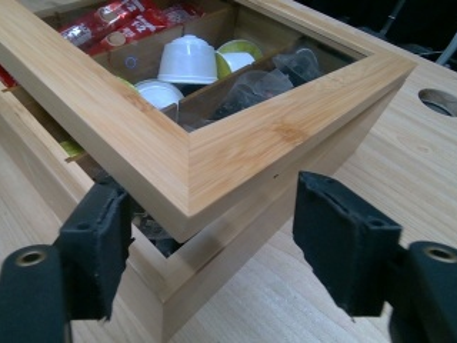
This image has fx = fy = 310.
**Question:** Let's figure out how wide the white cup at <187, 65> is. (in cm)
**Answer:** 3.9

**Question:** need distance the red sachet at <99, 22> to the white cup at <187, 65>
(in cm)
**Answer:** 8.4

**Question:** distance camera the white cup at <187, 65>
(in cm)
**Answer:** 22.1

